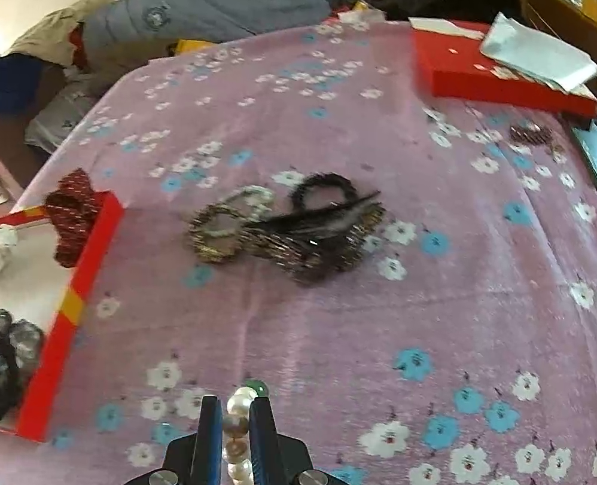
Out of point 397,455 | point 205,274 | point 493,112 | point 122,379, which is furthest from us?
point 493,112

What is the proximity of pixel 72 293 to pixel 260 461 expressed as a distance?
272 mm

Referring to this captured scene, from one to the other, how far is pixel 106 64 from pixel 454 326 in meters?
2.04

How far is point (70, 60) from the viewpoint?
5.365ft

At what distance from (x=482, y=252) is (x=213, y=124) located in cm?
34.4

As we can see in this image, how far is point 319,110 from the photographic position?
419 millimetres

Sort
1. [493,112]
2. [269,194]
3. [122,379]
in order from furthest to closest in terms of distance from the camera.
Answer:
[493,112], [269,194], [122,379]

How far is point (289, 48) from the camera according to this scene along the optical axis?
578 millimetres

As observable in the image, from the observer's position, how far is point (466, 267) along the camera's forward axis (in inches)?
9.94

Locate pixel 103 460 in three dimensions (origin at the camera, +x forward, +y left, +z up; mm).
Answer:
(197, 133, -150)

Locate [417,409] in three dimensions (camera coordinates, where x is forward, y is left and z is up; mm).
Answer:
(195, -74, -94)

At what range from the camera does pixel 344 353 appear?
227mm

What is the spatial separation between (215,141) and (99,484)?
37.0 cm

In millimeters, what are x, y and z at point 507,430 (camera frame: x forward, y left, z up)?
(176, -133, -103)

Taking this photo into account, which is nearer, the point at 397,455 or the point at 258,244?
the point at 397,455

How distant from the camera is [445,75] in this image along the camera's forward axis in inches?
15.03

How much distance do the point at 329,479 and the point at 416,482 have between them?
0.14 metres

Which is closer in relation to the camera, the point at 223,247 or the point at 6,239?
the point at 223,247

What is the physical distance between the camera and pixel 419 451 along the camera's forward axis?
179mm

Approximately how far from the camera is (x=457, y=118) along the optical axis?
14.60 inches

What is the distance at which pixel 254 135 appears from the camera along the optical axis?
40.9cm

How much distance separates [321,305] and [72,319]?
0.703ft

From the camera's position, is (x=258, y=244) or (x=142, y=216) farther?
(x=142, y=216)
